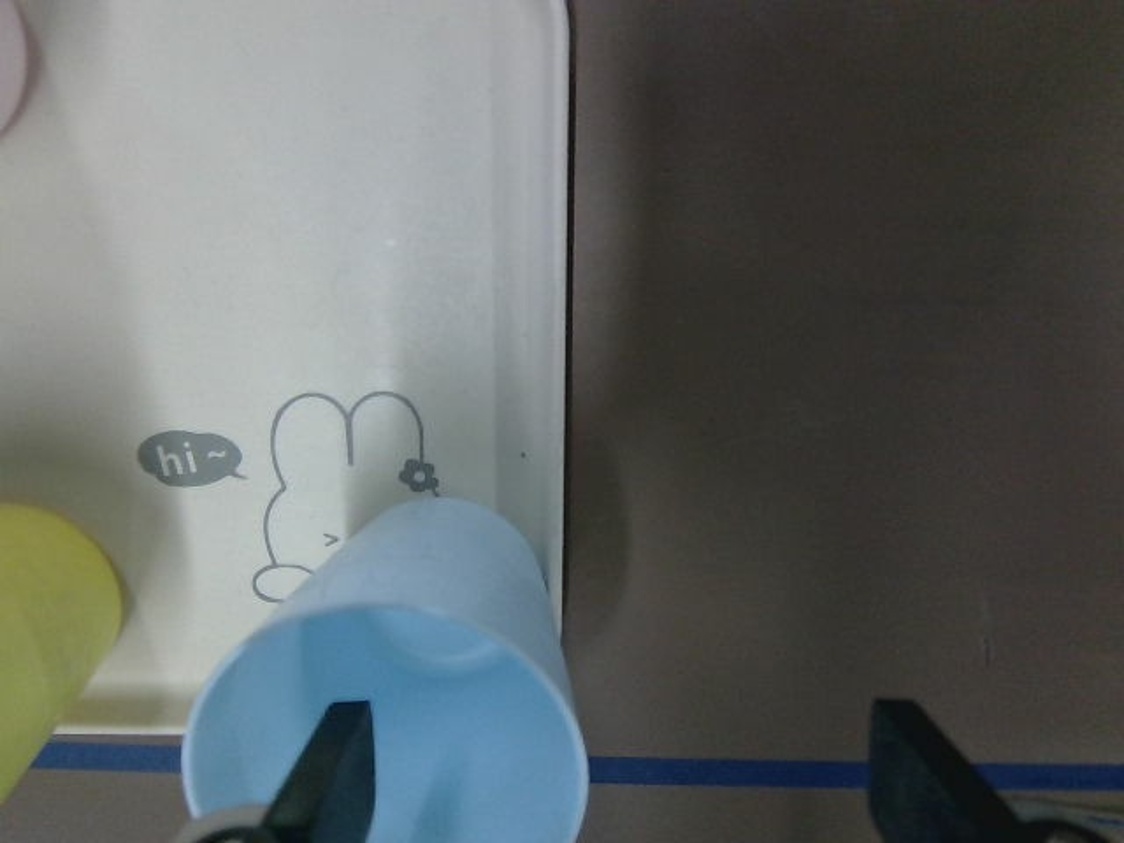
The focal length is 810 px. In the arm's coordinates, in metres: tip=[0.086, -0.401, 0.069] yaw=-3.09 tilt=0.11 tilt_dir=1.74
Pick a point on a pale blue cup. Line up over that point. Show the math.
Pale blue cup: at (501, 768)
Where the gripper would land: (607, 563)
Gap right in the image: about -0.028 m
Gap up in the image: about -0.031 m
Image right, in the arm's axes = (cos(yaw), sin(yaw)) = (cos(-3.09), sin(-3.09)) = (-0.999, -0.052)
Image up, in the arm's axes = (-sin(yaw), cos(yaw)) = (0.052, -0.999)
Move = gap right * image right + gap up * image up = -0.028 * (-0.999, -0.052) + (-0.031) * (0.052, -0.999) = (0.026, 0.032) m
Goal = tip + move = (0.086, -0.401) + (0.026, 0.032) = (0.112, -0.369) m
Distance to move = sqrt(0.026^2 + 0.032^2) = 0.041 m
Lined up already (within 0.02 m)? 0.041 >= 0.02, so no
